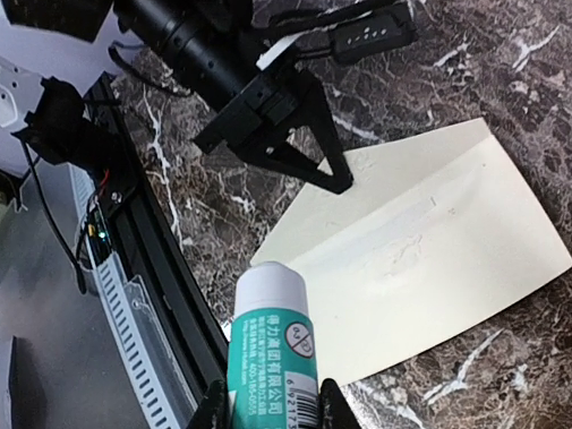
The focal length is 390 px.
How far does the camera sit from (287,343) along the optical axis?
0.290ft

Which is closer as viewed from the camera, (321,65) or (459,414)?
(459,414)

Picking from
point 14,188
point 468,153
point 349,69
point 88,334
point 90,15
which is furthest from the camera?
point 14,188

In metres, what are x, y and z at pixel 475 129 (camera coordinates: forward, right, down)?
(0.278, 0.150, -0.066)

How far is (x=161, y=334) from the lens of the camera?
35.6cm

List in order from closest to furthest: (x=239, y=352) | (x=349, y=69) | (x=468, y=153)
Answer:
(x=239, y=352) → (x=468, y=153) → (x=349, y=69)

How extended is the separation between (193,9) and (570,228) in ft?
0.95

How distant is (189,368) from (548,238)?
316mm

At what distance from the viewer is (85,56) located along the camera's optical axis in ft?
1.89

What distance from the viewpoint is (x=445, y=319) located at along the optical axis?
246mm

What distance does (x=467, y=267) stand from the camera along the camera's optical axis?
0.821 ft

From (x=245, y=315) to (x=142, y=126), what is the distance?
0.46 m

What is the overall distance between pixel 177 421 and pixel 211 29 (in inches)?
12.86

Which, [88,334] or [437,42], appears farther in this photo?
[88,334]

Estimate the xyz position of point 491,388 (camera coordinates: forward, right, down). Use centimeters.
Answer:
(21.9, 13.8, 11.8)

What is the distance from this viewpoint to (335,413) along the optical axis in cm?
7.4

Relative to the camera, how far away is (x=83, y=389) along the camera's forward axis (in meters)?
0.39

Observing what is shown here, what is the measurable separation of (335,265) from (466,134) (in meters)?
0.15

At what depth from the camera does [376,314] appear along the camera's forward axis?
0.27 meters

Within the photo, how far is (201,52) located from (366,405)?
0.26 metres

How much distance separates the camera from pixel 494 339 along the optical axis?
22.9cm

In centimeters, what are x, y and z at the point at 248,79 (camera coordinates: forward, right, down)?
(22.2, -2.2, -8.1)

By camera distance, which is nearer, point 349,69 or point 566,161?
point 566,161
